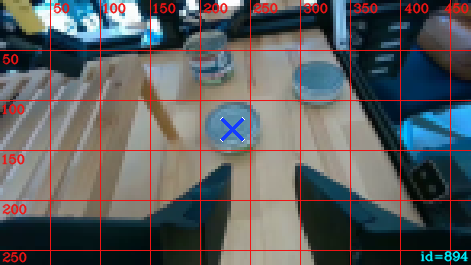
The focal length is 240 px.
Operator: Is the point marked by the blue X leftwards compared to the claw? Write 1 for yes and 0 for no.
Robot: 1
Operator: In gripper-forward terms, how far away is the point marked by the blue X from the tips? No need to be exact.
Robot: Around 0.25 meters forward.
